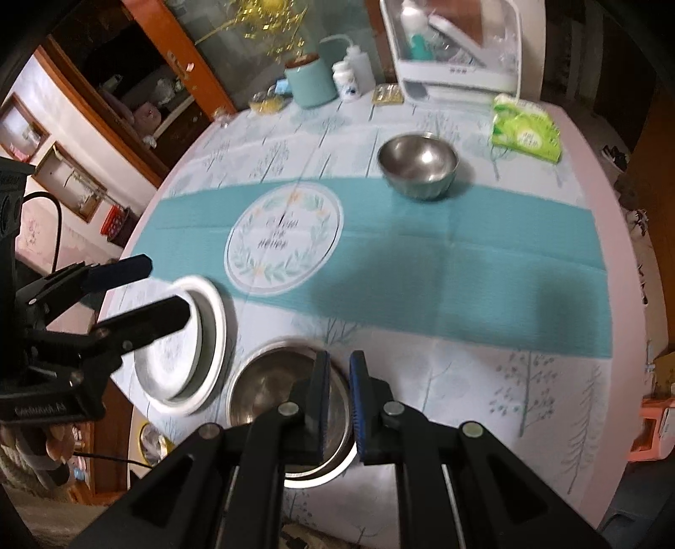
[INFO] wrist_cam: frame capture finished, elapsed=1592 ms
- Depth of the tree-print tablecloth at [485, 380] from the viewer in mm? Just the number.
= 223
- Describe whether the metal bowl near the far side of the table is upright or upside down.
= Upright and apparently empty
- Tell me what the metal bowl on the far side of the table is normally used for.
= It is normally used for holding, mixing or serving food.
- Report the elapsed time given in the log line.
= The elapsed time in the log line is 1592 ms.
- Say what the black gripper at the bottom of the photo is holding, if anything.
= The gripper doesn't appear to be holding anything, as its jaws are apart with nothing gripped between them.
